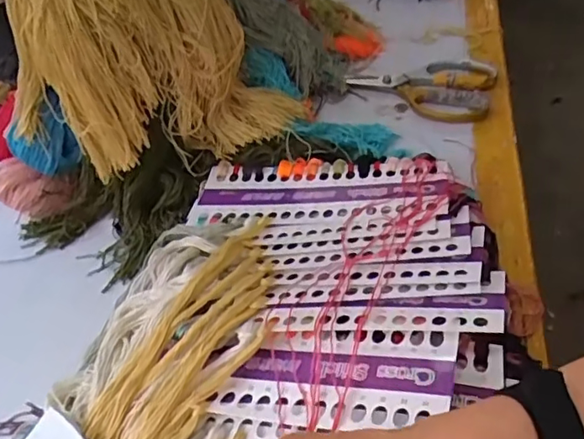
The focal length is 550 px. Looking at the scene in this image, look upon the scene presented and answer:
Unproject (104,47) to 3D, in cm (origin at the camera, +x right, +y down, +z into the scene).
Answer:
(-16.6, -15.5, 50.8)

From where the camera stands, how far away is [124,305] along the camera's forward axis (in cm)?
47.7

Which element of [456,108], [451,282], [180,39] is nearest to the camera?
[451,282]

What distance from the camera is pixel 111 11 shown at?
0.498 metres

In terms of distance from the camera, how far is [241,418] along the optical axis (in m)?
0.374

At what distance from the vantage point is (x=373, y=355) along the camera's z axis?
373 mm

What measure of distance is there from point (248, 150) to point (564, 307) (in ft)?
3.006

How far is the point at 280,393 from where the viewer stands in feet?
1.237

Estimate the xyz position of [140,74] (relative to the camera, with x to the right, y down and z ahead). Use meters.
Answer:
(-0.139, -0.137, 0.528)

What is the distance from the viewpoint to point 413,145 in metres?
0.598

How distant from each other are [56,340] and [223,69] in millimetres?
295

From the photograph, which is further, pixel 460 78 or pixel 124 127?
pixel 460 78

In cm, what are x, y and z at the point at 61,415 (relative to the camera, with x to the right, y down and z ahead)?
(-15.8, 13.6, 41.7)

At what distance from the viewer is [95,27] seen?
49.9 cm

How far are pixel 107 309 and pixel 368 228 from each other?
0.252 meters

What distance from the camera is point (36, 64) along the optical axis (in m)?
0.523

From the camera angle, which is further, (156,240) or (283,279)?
(156,240)

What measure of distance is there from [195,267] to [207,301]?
3.6 cm

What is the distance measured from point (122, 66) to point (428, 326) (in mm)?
360

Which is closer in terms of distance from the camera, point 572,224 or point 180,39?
point 180,39

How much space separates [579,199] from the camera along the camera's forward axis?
1.307m

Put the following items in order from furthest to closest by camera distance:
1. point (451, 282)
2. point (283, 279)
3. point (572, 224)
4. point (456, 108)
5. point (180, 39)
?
point (572, 224)
point (456, 108)
point (180, 39)
point (283, 279)
point (451, 282)

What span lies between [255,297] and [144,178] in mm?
221
